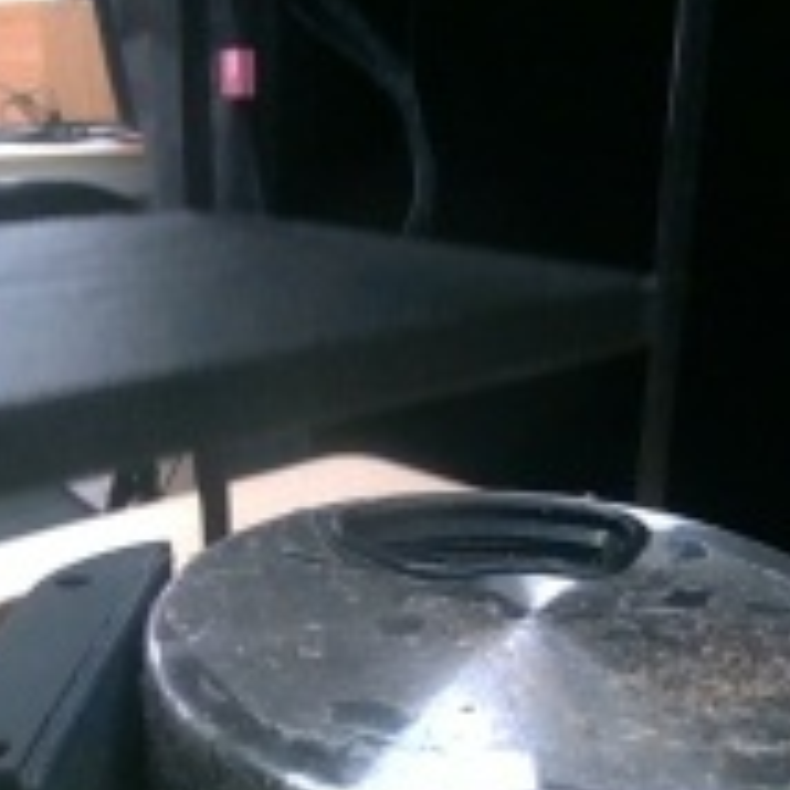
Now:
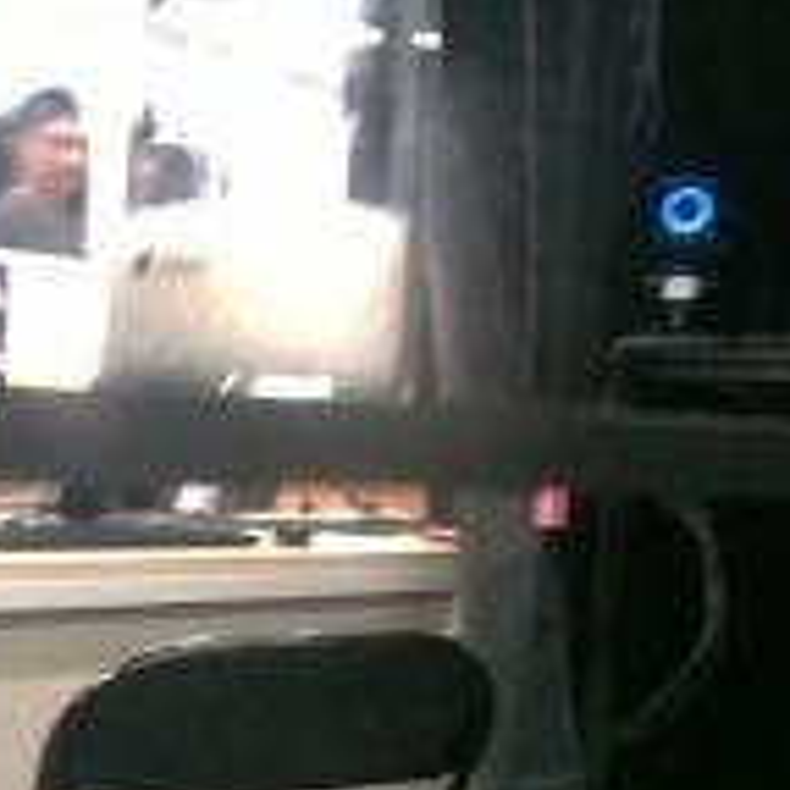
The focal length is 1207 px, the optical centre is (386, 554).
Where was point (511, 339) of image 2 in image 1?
out of view
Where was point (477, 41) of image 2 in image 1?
out of view
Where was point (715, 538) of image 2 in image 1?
[417, 105]
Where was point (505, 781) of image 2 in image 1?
hidden
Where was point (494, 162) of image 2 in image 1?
out of view
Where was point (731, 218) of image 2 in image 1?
out of view
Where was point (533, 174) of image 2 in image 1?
out of view
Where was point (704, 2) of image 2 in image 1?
out of view
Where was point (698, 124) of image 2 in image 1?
out of view
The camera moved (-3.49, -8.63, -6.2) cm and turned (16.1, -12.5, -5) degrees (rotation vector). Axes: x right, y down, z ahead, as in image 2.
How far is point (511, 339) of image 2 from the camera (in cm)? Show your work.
Match in image 1: out of view, so can't triangulate
Estimated depth ≈ 162.0 cm
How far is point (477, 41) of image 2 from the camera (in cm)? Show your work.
Match in image 1: out of view, so can't triangulate
Estimated depth ≈ 156.8 cm
